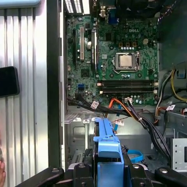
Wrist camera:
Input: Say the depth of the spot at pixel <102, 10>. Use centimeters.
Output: 39.1 cm
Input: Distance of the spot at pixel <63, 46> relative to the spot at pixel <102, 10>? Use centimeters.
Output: 19.3 cm
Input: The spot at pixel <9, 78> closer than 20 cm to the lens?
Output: no
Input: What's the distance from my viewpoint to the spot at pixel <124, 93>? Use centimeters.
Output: 40.6 cm
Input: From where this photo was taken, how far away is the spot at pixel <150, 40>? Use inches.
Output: 16.0 in
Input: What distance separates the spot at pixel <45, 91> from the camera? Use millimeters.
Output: 434 mm
